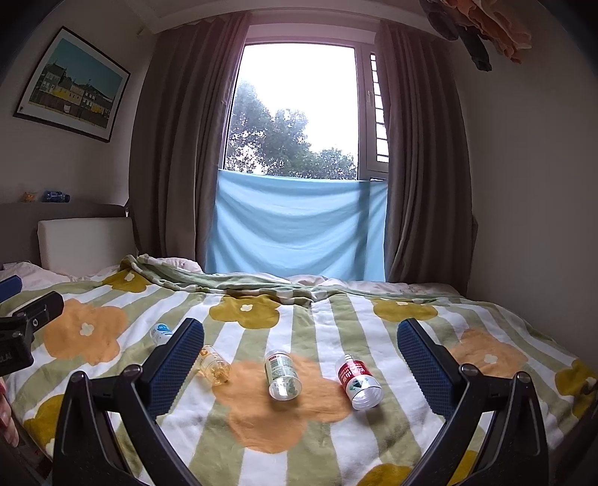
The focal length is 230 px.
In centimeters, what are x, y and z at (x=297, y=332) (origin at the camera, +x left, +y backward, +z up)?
(0.5, -65.9, -22.8)

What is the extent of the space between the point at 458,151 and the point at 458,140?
77mm

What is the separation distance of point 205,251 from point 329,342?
0.944 metres

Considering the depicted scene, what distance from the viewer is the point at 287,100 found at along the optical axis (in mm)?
1252

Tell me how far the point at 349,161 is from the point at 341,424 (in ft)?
4.487

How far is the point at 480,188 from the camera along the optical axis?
3.256 ft

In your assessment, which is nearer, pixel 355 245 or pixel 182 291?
pixel 182 291

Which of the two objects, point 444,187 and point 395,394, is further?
point 444,187

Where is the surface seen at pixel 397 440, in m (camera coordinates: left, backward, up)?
(-0.160, -0.260, -0.303)

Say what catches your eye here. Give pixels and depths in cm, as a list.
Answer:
- flowery blanket [329,430]: 29.9 cm

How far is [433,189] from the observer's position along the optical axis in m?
1.113

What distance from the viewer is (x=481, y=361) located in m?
0.420

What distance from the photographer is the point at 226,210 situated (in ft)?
4.336

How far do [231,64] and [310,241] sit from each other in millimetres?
1247

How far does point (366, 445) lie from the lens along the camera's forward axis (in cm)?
25.6

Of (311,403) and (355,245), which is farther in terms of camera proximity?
(355,245)

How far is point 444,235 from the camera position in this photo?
117.4cm

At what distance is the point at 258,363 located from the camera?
0.495 m
